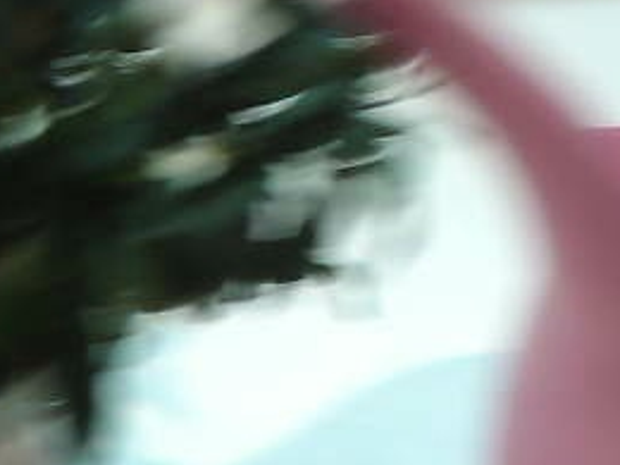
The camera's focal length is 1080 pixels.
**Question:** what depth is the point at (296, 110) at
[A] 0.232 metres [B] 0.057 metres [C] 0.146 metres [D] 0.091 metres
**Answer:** [A] 0.232 metres

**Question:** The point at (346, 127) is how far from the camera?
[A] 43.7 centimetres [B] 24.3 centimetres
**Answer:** [B] 24.3 centimetres

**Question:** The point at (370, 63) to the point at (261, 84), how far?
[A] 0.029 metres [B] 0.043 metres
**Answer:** [A] 0.029 metres

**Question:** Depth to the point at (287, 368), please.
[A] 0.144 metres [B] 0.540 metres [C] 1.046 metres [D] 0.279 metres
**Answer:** [B] 0.540 metres

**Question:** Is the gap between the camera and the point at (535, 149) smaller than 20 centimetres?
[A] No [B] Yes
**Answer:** [A] No

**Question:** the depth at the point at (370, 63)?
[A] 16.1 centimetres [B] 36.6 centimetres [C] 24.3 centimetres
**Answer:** [C] 24.3 centimetres

